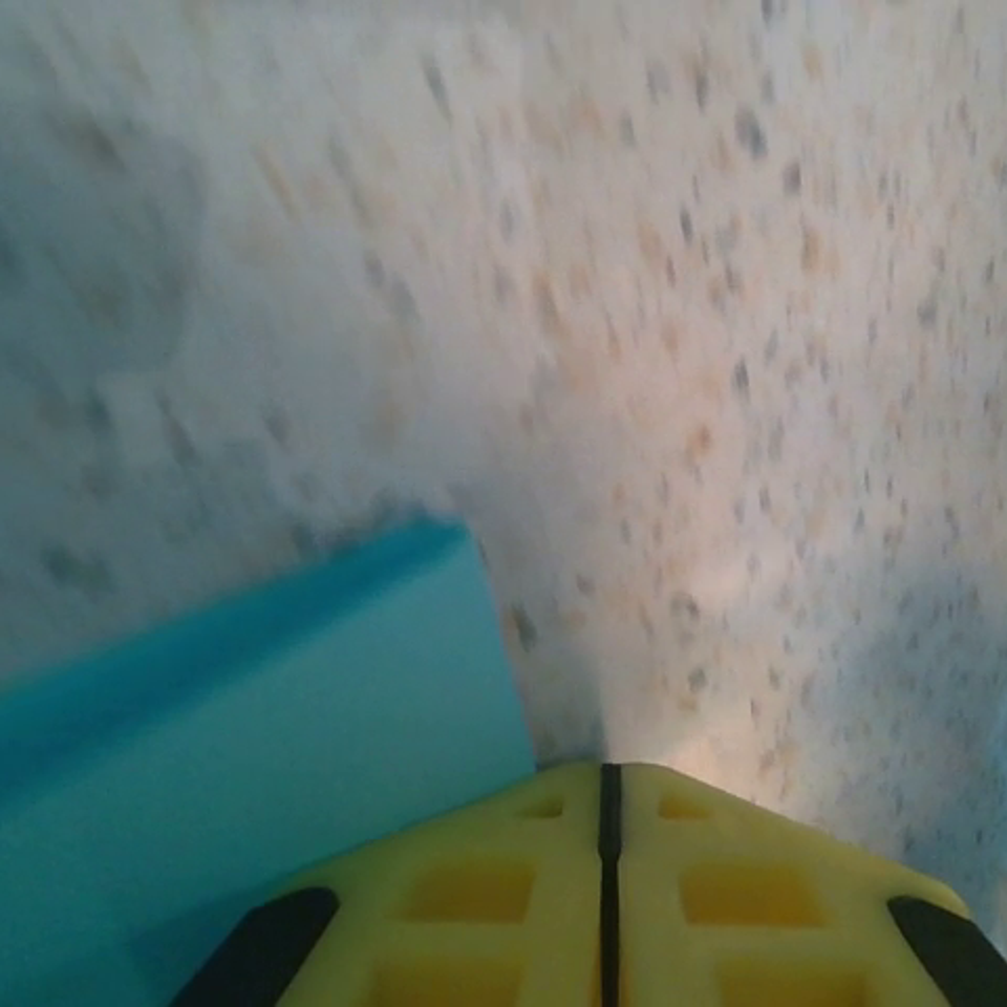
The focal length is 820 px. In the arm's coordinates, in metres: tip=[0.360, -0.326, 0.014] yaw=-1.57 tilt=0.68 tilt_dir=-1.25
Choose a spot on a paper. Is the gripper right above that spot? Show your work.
Paper: at (202, 733)
Going straight down, the gripper lands at: (597, 791)
Error right in the picture ~ -0.041 m
Error up in the picture ~ 0.027 m
Picture right, in the arm's axes = (cos(yaw), sin(yaw)) = (cos(-1.57), sin(-1.57)) = (0.001, -1.000)
Picture up, in the arm's axes = (-sin(yaw), cos(yaw)) = (1.000, 0.001)
Move = error right * picture right + error up * picture up = -0.041 * (0.001, -1.000) + 0.027 * (1.000, 0.001) = (0.027, 0.041) m
Goal = tip + move = (0.360, -0.326) + (0.027, 0.041) = (0.387, -0.285) m
Length of the move = sqrt(0.027**2 + 0.041**2) = 0.049 m
Lined up (within 0.02 m)? 0.049 >= 0.02, so no
